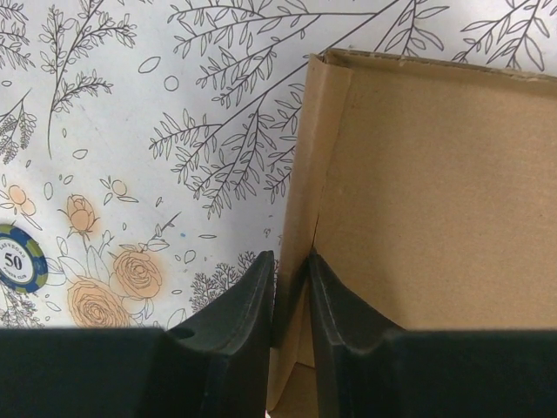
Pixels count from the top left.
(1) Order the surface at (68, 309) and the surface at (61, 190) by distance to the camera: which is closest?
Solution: surface at (61, 190)
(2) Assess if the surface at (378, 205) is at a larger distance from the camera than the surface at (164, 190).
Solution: no
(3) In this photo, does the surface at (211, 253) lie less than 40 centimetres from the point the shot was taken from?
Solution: yes
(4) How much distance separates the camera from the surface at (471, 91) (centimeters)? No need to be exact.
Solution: 11
